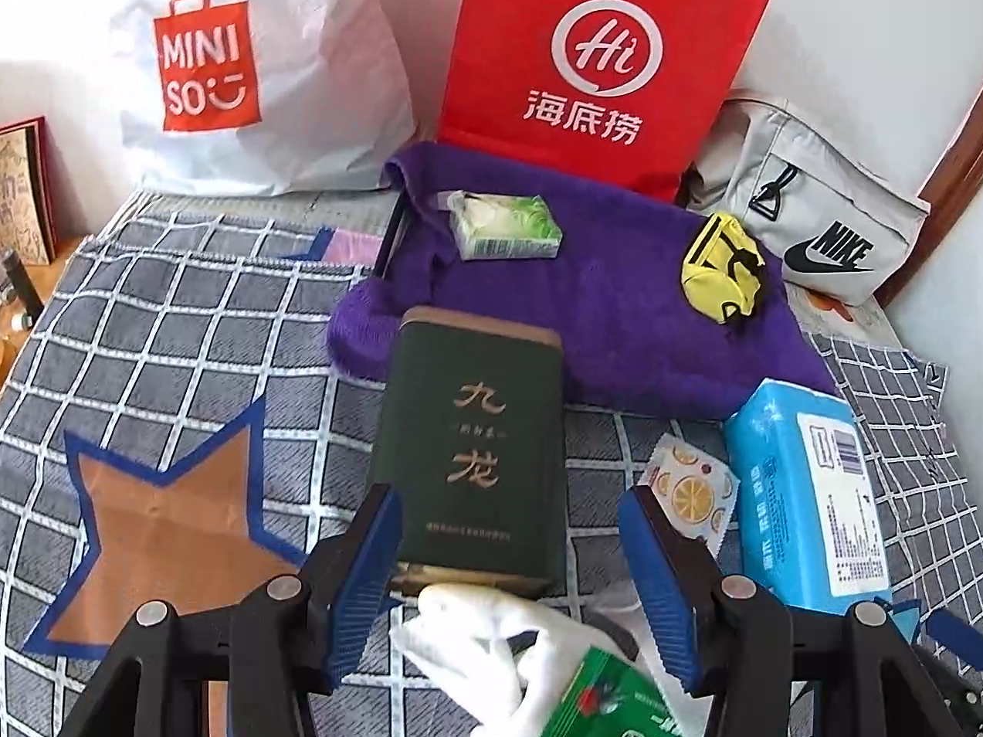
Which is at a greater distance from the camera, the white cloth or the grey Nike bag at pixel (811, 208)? The grey Nike bag
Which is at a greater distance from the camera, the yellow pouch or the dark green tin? The yellow pouch
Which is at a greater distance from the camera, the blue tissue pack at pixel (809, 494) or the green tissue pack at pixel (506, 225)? The green tissue pack
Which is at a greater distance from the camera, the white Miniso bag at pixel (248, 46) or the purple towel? The purple towel
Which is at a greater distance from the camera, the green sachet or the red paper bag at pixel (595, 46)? The red paper bag
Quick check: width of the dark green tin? 7.7 centimeters
